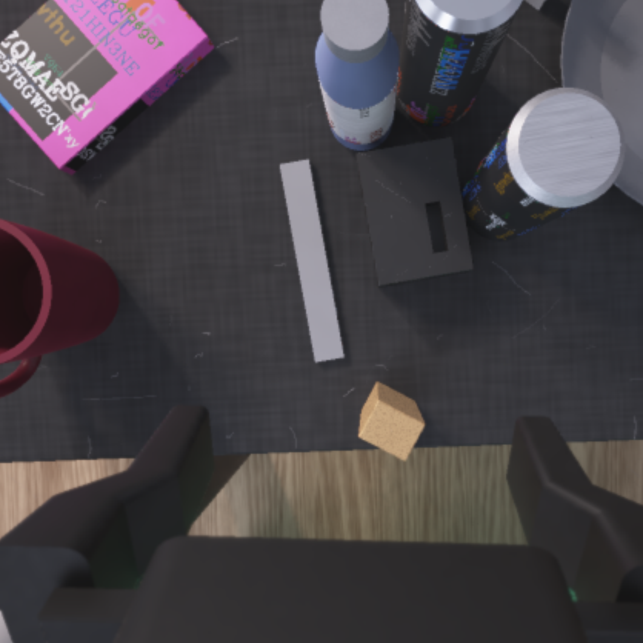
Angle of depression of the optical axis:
84 deg
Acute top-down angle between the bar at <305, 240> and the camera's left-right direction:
80 deg
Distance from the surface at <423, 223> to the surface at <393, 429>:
0.128 metres
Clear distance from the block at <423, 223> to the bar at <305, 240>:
0.031 metres
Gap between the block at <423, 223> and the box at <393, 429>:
0.064 metres
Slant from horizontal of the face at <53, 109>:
0 deg
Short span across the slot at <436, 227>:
0.009 metres
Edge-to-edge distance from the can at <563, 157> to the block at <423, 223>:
0.005 metres
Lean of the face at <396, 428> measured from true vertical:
90 deg
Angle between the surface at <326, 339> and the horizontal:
0 deg
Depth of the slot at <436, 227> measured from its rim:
0.012 metres
